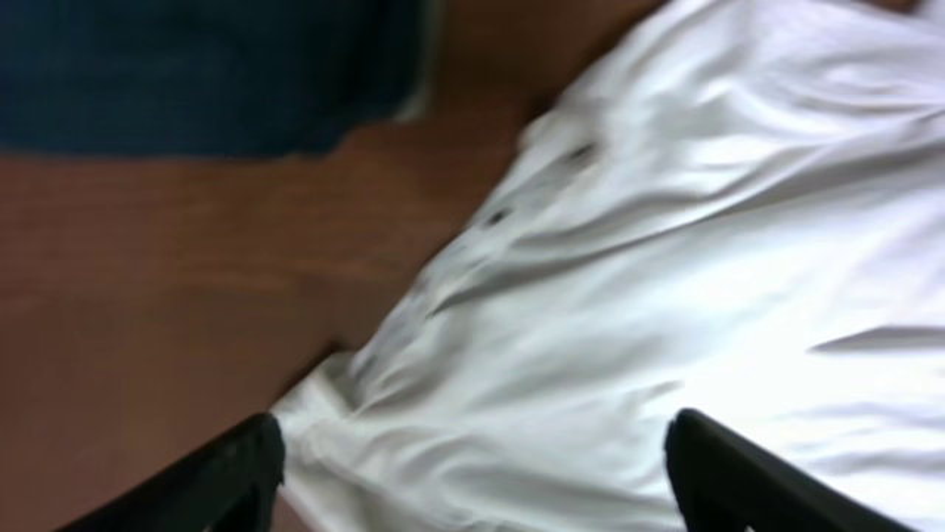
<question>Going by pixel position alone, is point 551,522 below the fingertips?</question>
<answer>yes</answer>
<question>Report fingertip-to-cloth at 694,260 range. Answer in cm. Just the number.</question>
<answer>21.3</answer>
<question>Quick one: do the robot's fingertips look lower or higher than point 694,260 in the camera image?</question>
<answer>lower</answer>
